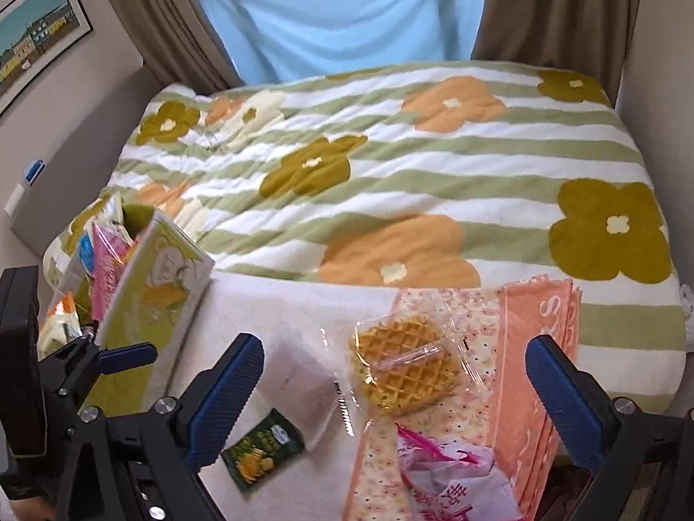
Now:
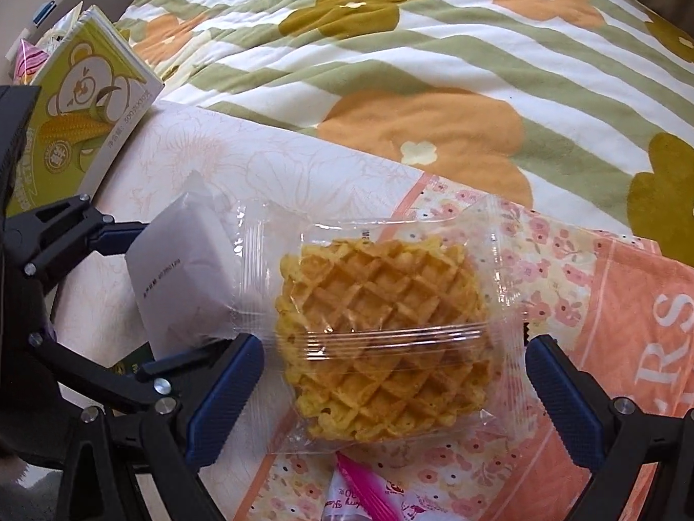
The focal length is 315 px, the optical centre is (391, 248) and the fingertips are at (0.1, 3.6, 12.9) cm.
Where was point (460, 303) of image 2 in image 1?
[428, 338]
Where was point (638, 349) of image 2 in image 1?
[536, 333]
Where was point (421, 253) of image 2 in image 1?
[406, 323]
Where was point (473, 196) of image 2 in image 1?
[426, 292]
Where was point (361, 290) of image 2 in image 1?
[386, 343]
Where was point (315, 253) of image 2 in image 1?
[363, 334]
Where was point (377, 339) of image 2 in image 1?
[397, 360]
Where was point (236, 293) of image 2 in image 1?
[327, 364]
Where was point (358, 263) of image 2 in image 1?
[381, 334]
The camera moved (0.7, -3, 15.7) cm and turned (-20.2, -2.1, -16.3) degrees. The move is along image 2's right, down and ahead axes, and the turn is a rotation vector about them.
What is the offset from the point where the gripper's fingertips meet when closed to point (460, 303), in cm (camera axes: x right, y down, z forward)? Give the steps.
In image 1: (428, 338)
Lens distortion: small
Without the rotation = (428, 338) rotated by (20.2, 2.1, 16.3) degrees = (428, 234)
Shift in y = 234 - 303 = -69 px
Pixels from centre = 234 - 248 = -14 px
Depth = (focal length * move down - pixels from centre * move ahead) / shift = (315 * (-3) - (-14) * 15.7) / (-69) = (-945 - (-219.8)) / (-69) = -725.2 / (-69) = 10.5 cm
Right of the camera = (x - centre x) * depth / focal length = (460 - 391) * 10.5 / 315 = 2.3 cm
Down from the camera = (y - centre y) * depth / focal length = (303 - 248) * 10.5 / 315 = 1.8 cm
From the fingertips = (right, down, depth) - fingertips = (2.3, 1.8, 10.5) - (0.1, 3.6, 12.9) = (2.2, -1.8, -2.4) cm
Would closing now pinch that exact spot? no
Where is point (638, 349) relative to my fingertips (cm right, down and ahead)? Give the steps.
In image 1: (536, 333)
Lens distortion: too large to triangulate
Estimated depth ≈ 11.2 cm
Right of the camera ≈ 12.0 cm
Down from the camera ≈ 4.9 cm
From the fingertips = (right, down, depth) - fingertips = (12.0, 4.9, 11.2) - (0.1, 3.6, 12.9) = (11.9, 1.3, -1.7) cm
Would closing now pinch that exact spot? no
